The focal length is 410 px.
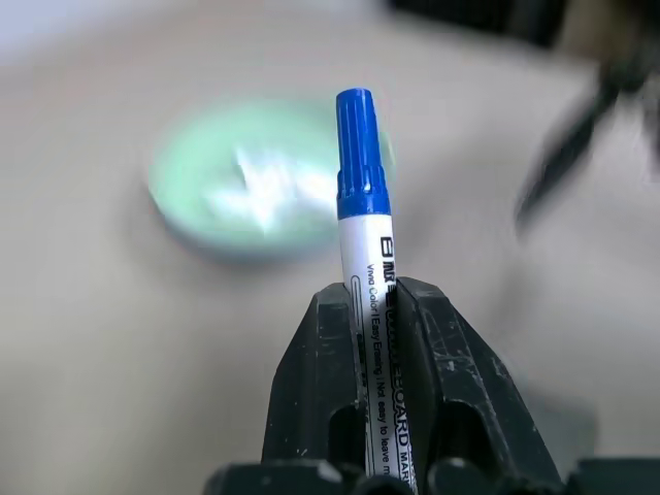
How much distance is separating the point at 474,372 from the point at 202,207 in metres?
0.296

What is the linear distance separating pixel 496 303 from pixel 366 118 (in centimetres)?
20.9

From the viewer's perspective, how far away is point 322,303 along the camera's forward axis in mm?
85

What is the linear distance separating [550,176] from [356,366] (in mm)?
234

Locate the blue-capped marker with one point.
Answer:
(362,222)

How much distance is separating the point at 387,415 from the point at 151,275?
255mm

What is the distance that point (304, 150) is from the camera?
0.370 metres

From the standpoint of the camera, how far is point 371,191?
103 mm

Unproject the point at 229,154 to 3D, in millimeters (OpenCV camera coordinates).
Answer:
(-91, -87, 371)

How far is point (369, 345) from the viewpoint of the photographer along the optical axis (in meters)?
0.095

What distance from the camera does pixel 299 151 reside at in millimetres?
369

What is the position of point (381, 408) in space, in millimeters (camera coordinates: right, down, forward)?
(12, 37, 95)

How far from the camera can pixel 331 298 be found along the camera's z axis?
0.088m

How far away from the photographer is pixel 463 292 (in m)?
0.283

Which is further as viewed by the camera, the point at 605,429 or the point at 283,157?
the point at 283,157

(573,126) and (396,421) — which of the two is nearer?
(396,421)

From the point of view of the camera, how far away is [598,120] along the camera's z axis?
0.748 ft

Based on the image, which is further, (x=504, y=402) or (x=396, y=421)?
(x=396, y=421)
